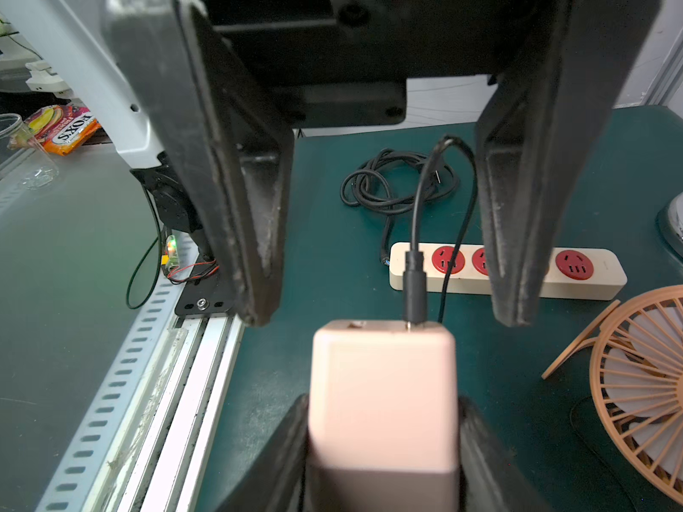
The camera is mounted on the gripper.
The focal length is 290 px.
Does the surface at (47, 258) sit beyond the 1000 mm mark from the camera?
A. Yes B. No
B.

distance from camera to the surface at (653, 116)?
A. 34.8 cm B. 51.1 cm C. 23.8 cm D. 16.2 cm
B.

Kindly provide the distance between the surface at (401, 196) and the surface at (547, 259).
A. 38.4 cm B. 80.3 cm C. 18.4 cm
A.

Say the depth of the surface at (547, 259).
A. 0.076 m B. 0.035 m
A.

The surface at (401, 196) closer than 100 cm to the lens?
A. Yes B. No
A.

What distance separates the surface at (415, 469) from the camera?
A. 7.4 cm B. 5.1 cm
A.

